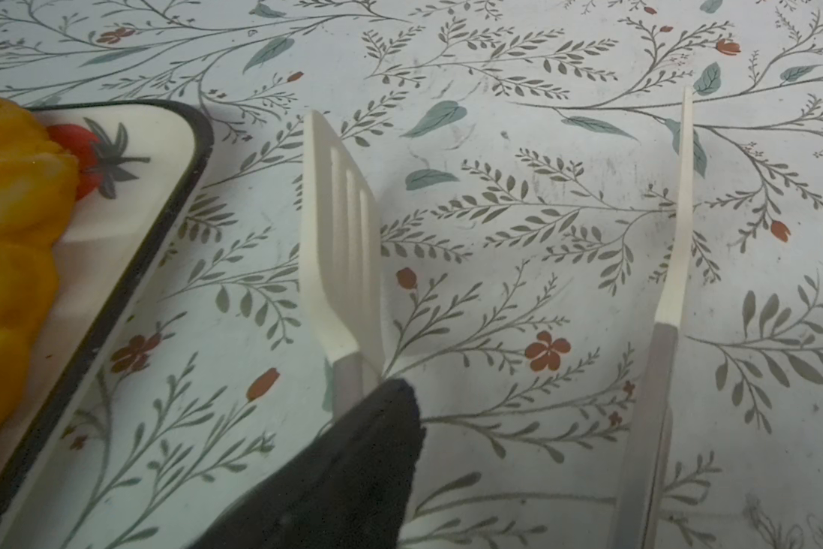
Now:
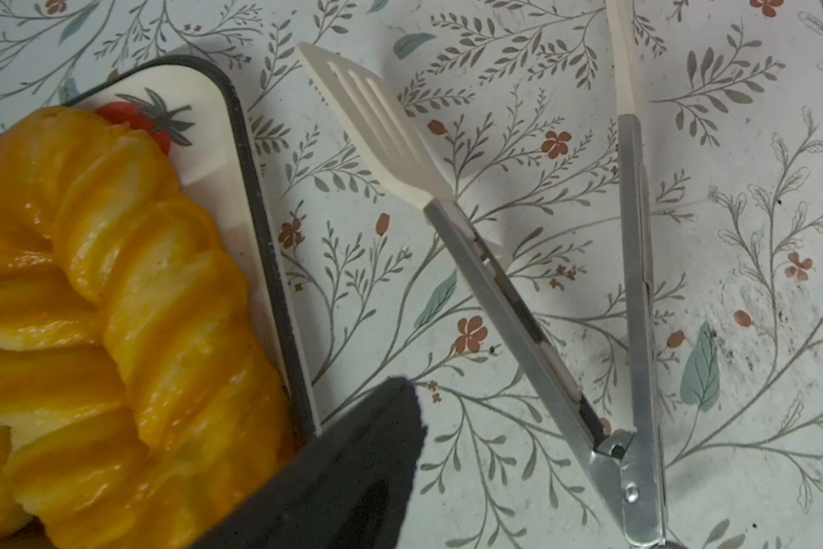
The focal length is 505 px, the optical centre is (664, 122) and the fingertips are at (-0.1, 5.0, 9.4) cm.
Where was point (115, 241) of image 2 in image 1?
out of view
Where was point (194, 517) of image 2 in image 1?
out of view
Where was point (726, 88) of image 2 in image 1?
[790, 352]
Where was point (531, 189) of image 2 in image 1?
[489, 406]
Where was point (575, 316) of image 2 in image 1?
out of view
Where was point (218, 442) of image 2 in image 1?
out of view
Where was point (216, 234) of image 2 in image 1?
[41, 317]
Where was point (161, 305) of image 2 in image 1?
out of view
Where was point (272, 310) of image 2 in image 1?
[6, 464]
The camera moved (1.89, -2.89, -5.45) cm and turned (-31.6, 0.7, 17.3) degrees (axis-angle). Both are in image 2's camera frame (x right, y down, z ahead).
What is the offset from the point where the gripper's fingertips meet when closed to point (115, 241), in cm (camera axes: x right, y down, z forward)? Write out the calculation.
In image 1: out of view, so can't triangulate
Depth: about 21.9 cm
Right of the camera: about -23.9 cm
Down from the camera: about 4.9 cm
From the fingertips = (right, down, depth) - fingertips = (-23.9, 4.9, 21.9) - (-0.1, 5.0, 9.4) = (-23.8, -0.1, 12.5) cm
Between the fingers? no
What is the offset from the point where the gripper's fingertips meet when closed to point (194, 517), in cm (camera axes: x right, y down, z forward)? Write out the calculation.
In image 1: out of view, so can't triangulate
Depth: about 17.8 cm
Right of the camera: about -16.7 cm
Down from the camera: about 13.1 cm
From the fingertips = (right, down, depth) - fingertips = (-16.7, 13.1, 17.8) - (-0.1, 5.0, 9.4) = (-16.6, 8.1, 8.4) cm
Between the fingers? no
